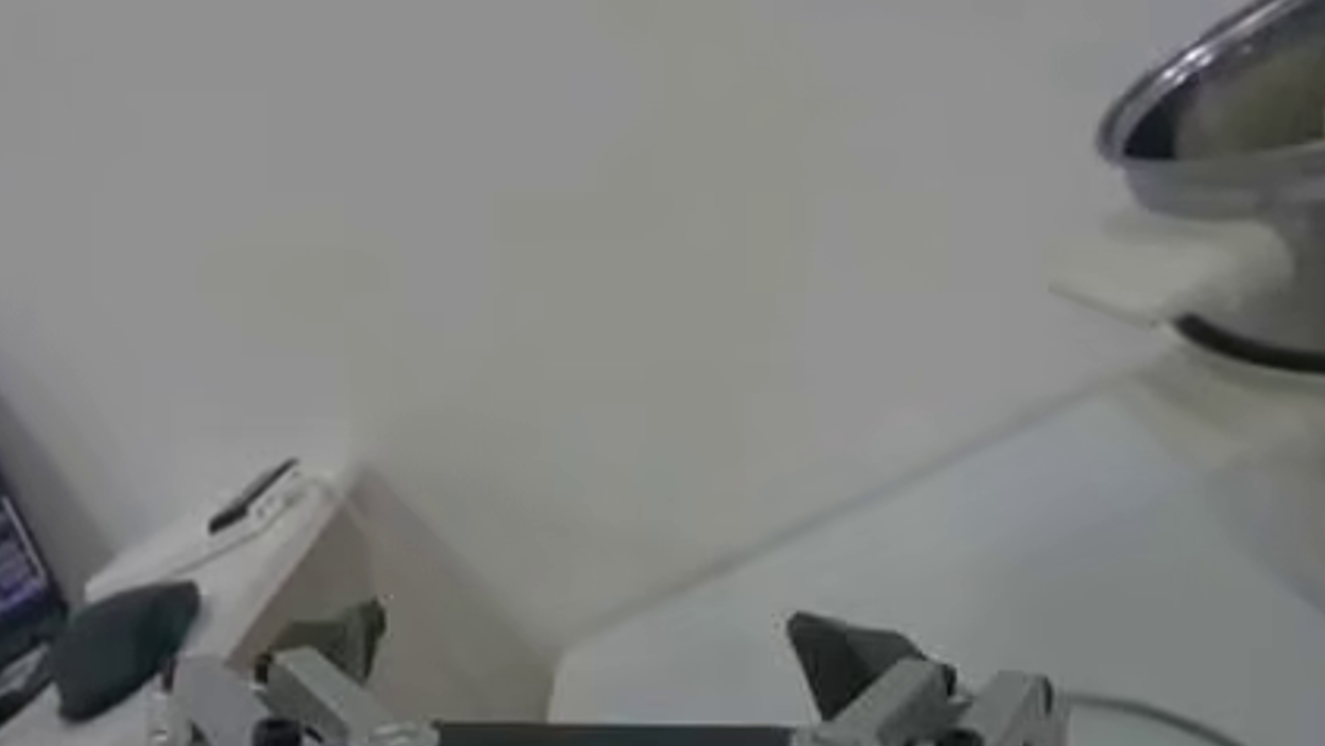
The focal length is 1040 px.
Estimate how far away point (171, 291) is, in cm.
74.2
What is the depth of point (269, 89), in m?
0.695
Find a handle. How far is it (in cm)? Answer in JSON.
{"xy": [1156, 269], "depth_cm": 33.1}
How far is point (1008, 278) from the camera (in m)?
0.669
